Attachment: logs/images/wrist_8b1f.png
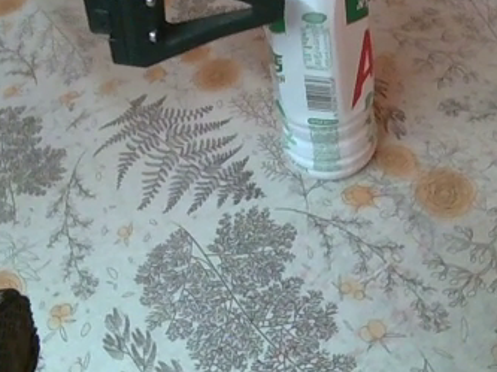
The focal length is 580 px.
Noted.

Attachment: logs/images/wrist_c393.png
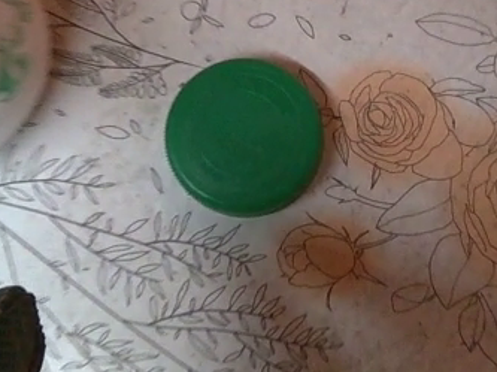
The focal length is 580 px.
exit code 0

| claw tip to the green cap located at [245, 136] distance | 58 mm |
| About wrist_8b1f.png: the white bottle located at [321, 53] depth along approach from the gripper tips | 228 mm |
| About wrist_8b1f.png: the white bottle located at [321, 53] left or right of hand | right |
